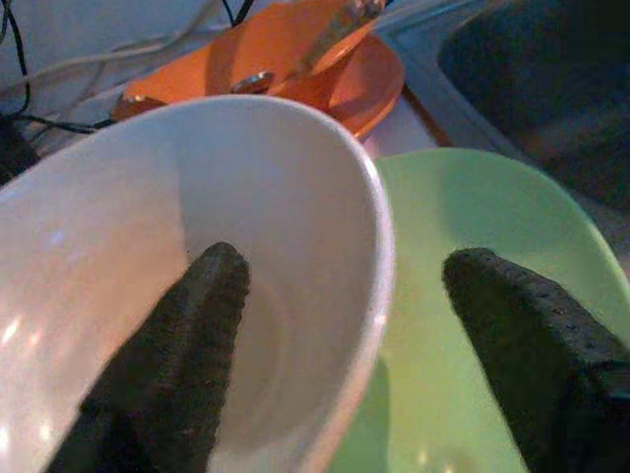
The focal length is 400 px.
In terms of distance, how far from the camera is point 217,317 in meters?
0.082

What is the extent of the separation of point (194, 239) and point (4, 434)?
0.287 ft

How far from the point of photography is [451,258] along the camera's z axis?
0.105 meters

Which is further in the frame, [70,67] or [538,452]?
[70,67]

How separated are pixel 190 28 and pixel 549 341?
0.461 m

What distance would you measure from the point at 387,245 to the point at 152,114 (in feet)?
0.352

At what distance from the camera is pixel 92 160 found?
0.147m

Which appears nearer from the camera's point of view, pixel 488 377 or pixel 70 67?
pixel 488 377

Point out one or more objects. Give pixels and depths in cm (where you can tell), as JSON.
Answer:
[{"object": "plate", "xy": [463, 197]}, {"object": "bowl", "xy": [119, 227], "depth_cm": 16.2}]

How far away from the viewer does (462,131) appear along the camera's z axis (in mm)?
246

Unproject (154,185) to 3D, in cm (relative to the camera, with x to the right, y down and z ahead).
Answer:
(-6.6, -2.2, 15.8)

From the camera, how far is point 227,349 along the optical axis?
88mm

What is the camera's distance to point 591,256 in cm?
13.0

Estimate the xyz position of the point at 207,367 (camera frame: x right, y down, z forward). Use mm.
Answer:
(-21, 23, 75)

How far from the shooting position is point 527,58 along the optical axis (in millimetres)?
372

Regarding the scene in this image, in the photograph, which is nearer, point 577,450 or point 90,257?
point 577,450

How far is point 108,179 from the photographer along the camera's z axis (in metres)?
0.153

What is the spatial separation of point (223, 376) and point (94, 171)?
0.107 metres
